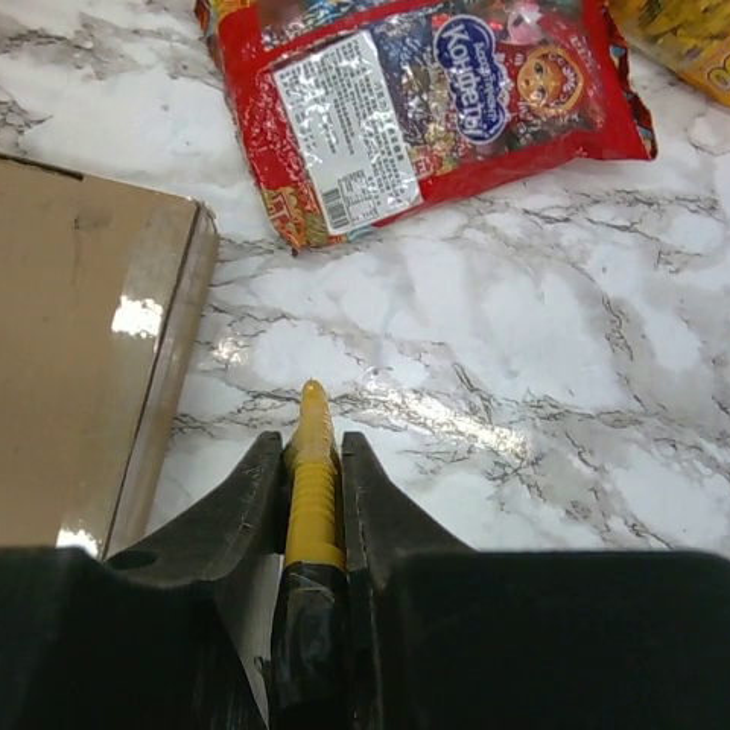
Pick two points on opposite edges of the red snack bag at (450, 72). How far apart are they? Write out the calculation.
Physical span ≈ 22.5 cm
Endpoints: (241, 128), (614, 29)
Span in pixels = √((614 - 241)² + (128 - 29)²) = 386 px
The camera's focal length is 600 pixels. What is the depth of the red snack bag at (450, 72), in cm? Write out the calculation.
Depth = focal length × physical span / span in pixels = 600 × 22.5 / 386 = 35.0 cm
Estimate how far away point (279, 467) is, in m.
0.122
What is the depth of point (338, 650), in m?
0.083
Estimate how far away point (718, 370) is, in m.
0.372
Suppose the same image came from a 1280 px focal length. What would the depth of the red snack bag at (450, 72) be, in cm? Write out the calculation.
Depth = focal length × physical span / span in pixels = 1280 × 22.5 / 386 = 74.6 cm
